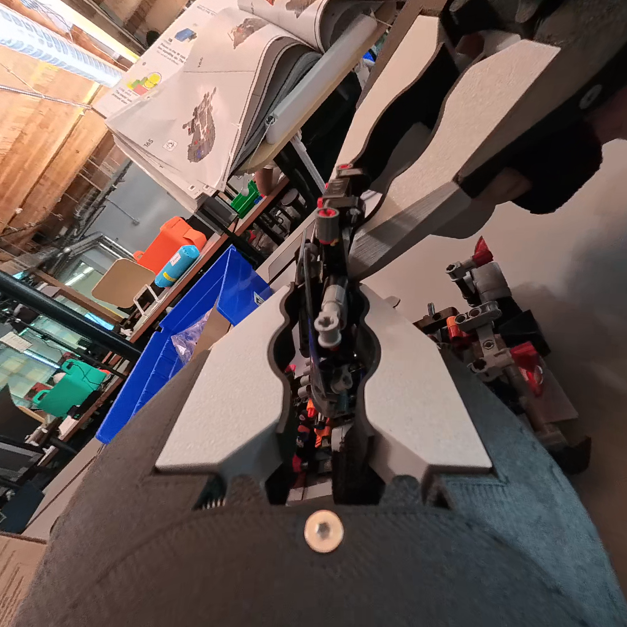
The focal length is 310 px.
For the point at (317, 471) and the point at (467, 10), which is farther from the camera?
point at (317, 471)

From where the camera sits, does the point at (305, 161) lie nearer than the point at (328, 0)?
no

the depth at the point at (196, 75), in cm? Just the number.
42.5

Tell me the distance from the viewpoint to the point at (312, 304). Use cm. Just the number.
12.3

